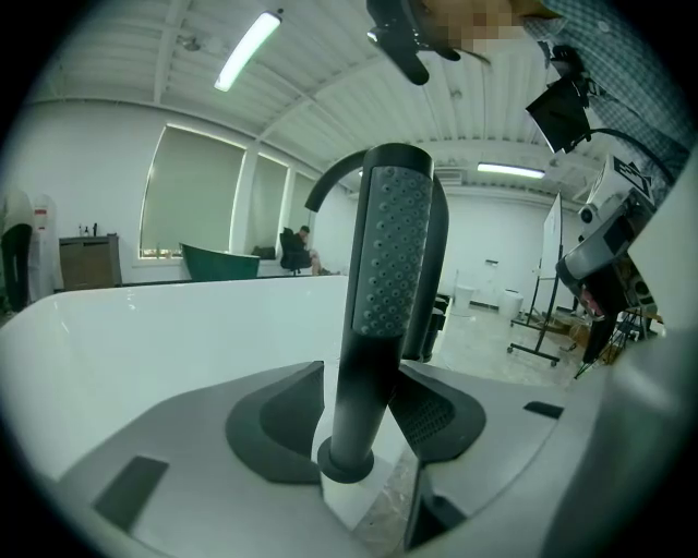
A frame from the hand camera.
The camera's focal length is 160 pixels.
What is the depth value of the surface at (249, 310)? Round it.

About 55 centimeters.

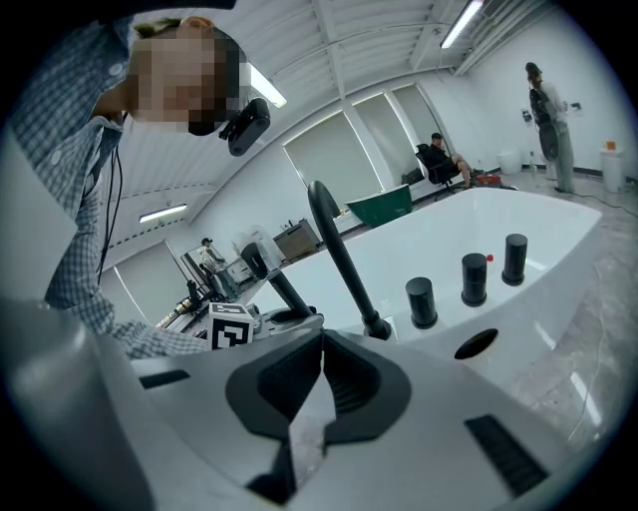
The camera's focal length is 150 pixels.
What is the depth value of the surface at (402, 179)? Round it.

About 273 centimeters.

